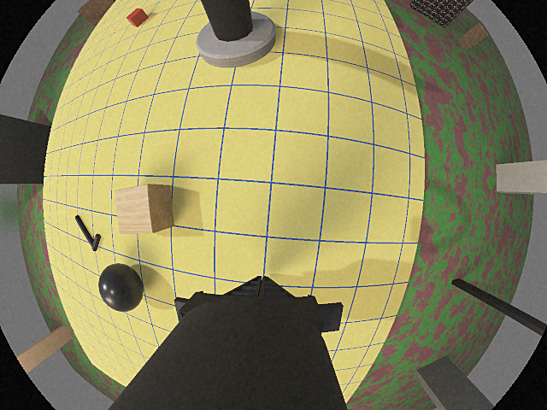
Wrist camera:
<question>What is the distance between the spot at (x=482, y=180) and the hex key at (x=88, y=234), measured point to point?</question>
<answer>Around 81.5 inches</answer>
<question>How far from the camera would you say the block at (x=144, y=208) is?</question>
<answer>Around 5.1 inches</answer>
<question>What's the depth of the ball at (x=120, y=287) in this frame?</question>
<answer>Around 5.1 inches</answer>
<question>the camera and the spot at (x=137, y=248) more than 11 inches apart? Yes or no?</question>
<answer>No</answer>
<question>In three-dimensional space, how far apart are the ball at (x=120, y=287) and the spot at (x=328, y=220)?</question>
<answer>Around 8.5 inches</answer>
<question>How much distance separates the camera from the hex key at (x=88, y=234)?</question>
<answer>Around 6.6 inches</answer>
